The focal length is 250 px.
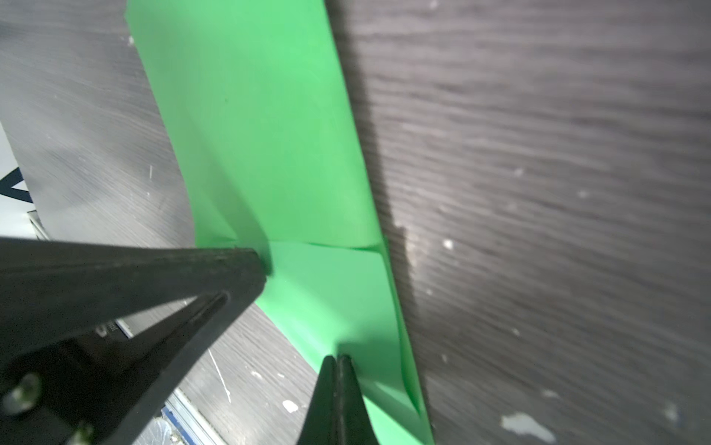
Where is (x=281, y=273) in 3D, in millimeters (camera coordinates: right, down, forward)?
(-29, 19, 95)

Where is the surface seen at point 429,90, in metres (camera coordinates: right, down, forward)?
(0.016, -0.026, 0.055)

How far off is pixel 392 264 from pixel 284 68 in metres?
0.06

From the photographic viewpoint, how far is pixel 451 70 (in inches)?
2.04

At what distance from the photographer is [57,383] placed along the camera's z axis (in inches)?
2.36

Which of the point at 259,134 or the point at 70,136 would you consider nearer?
the point at 259,134

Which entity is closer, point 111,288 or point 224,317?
point 111,288

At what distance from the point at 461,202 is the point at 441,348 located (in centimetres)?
4.0

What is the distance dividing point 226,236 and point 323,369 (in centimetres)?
6.6

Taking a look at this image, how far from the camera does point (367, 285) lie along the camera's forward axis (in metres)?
0.08

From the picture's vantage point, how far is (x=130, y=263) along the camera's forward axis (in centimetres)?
6.5

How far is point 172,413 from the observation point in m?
0.25

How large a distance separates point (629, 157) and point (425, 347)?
2.34 inches

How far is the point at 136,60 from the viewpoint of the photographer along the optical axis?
10.4cm

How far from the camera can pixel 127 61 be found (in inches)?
4.23

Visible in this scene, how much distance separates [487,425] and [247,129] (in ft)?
0.36

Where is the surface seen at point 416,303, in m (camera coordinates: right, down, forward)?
(0.017, 0.022, 0.072)

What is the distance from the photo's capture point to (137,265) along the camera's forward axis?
6.6 centimetres

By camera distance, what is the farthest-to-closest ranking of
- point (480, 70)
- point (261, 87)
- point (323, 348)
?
point (323, 348) → point (261, 87) → point (480, 70)

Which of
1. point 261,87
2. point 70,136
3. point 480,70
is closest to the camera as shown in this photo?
point 480,70

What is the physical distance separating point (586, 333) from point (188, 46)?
131mm

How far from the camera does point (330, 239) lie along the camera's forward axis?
7.8 cm

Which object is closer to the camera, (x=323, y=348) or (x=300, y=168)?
(x=300, y=168)
